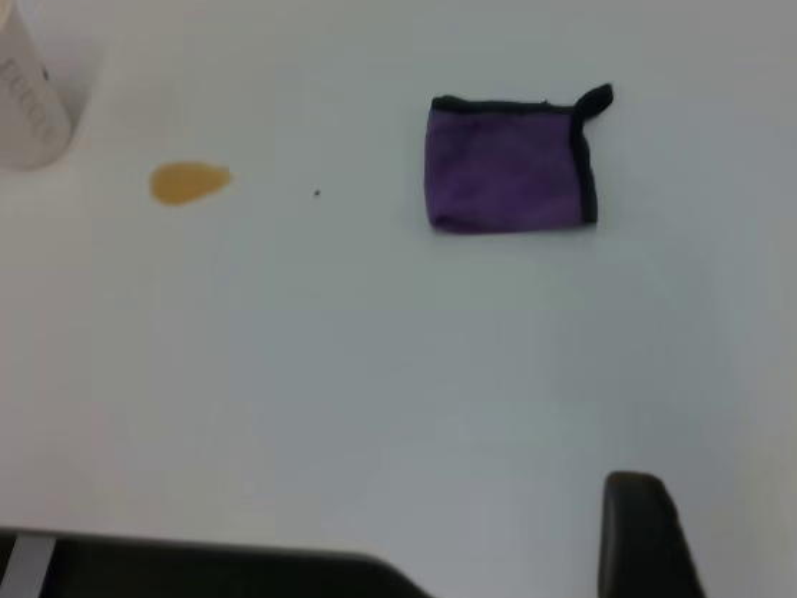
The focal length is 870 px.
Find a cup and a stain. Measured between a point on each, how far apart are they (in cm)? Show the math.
Cup: at (36, 129), depth ≈ 59.9 cm
Stain: at (177, 182), depth ≈ 61.3 cm
Difference across the image ≈ 9.6 cm
Depth difference = 61.3 - 59.9 = 1.4 cm
Total distance = √(difference across the image² + depth difference²) = √(9.6² + 1.4²) = 9.7 cm
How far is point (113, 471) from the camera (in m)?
0.51
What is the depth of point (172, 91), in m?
0.66
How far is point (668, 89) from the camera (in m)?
0.63
